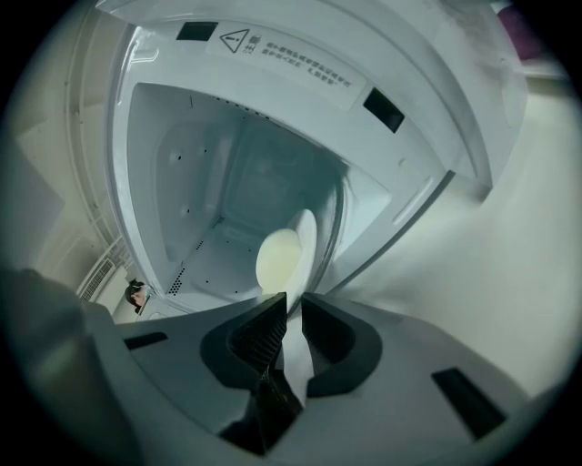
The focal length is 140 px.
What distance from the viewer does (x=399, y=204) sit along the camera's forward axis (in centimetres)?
7.7

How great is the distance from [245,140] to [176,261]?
0.276m

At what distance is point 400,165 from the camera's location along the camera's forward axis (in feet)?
0.204

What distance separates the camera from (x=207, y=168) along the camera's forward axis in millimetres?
231

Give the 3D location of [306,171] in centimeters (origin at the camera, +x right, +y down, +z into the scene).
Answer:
(3.3, -12.7, 30.0)

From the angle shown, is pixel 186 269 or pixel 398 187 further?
pixel 186 269

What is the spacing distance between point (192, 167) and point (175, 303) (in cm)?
22.9

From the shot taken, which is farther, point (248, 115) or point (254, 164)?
point (254, 164)

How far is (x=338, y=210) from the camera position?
4.52 inches

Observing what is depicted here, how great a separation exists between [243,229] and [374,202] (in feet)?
1.198

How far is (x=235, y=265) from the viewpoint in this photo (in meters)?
0.311

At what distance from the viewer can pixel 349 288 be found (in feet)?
0.455

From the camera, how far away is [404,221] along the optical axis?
85mm

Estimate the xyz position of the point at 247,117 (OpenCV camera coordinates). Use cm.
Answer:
(-8.7, -21.2, 21.8)

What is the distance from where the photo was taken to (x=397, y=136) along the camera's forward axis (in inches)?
2.09

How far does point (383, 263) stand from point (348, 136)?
112mm

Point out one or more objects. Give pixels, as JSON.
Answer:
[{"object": "microwave", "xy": [300, 74]}, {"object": "food", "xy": [277, 258]}]
